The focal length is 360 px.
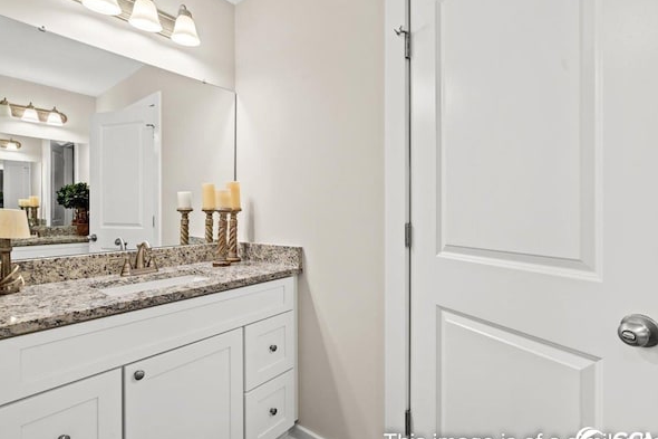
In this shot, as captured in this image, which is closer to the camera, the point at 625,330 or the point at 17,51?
the point at 625,330

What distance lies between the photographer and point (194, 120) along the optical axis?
6.73 ft

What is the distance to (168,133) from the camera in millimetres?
1944

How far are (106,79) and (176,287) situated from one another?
3.48 ft

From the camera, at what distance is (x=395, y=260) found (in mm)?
1381

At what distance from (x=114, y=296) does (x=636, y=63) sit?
162 centimetres

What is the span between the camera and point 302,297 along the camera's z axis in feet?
5.96

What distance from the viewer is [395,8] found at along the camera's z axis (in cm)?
135

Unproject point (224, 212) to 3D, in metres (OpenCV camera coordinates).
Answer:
(-0.56, -0.04, 1.96)

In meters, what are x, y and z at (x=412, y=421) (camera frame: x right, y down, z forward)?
(0.31, 0.76, 1.34)

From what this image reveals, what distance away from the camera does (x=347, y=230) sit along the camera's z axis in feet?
5.31

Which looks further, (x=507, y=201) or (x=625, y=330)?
(x=507, y=201)

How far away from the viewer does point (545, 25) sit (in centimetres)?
93

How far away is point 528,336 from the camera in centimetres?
99

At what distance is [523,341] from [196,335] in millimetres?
1127

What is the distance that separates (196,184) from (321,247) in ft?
2.73

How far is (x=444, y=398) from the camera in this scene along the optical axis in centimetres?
123

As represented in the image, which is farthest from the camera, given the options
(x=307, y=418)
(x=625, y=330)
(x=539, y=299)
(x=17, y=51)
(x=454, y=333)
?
(x=307, y=418)

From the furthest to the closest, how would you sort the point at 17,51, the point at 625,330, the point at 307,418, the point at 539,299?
the point at 307,418 > the point at 17,51 > the point at 539,299 > the point at 625,330

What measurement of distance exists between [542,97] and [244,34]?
1743mm

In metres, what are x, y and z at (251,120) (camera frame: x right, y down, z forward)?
(-0.44, -0.57, 2.06)

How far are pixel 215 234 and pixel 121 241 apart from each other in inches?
19.4
